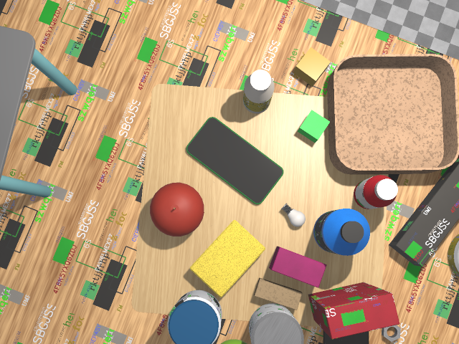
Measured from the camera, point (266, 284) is 916 millimeters away.
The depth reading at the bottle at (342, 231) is 802 millimeters.
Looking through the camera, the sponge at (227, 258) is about 911 millimeters away.
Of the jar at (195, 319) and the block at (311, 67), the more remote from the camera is the block.
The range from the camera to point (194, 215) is 884 millimeters.
